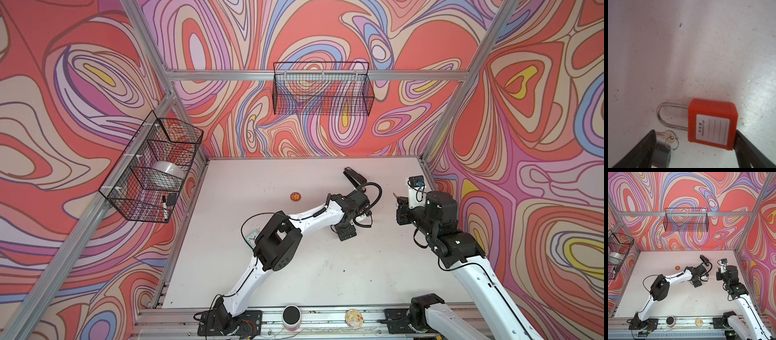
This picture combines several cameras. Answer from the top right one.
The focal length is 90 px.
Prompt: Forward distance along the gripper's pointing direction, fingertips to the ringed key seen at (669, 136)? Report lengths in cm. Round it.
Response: 2 cm.

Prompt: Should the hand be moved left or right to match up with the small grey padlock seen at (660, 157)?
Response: Left.

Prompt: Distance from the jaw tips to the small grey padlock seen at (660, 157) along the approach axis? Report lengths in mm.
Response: 10 mm.

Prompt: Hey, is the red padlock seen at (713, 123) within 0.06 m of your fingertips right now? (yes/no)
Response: Yes.

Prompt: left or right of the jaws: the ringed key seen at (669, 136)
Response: Left.

